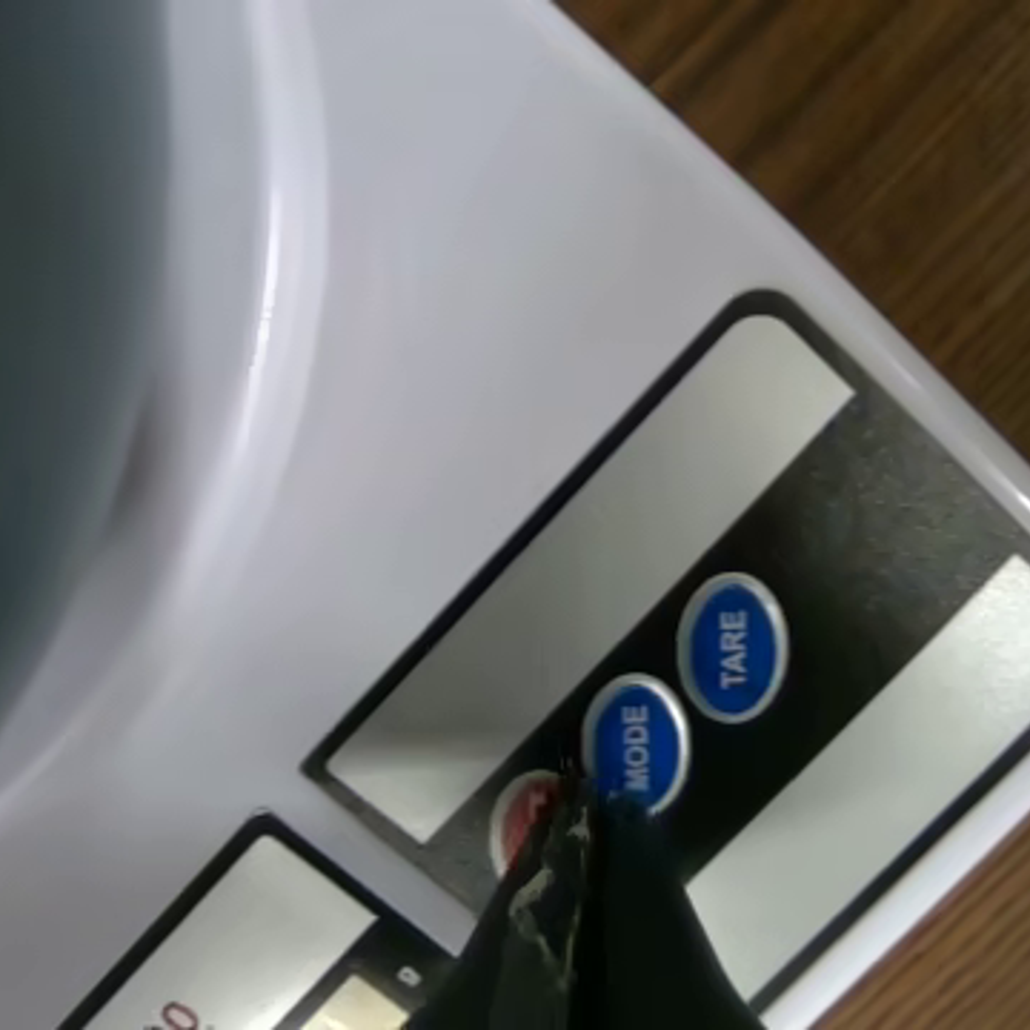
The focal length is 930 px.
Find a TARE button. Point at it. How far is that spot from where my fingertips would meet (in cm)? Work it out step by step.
Where the fingertips would meet: at (601, 845), depth ≈ 9.5 cm
TARE button: at (731, 645), depth ≈ 9.5 cm
Forward = object depth − fingertip depth = 9.5 − 9.5 = 0.0 cm
Right of the fingertips ≈ 1.3 cm
Down from the fingertips ≈ -2.1 cm
Total distance = √(forward² + right² + down²) = √(0.0² + 1.3² + (-2.1)²) = 2.5 cm
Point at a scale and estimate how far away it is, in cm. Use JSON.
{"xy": [556, 319], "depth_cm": 9.1}
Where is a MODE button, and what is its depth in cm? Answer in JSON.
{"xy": [636, 742], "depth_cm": 9.7}
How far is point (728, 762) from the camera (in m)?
0.10
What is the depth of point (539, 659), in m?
0.10
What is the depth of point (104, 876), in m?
0.10
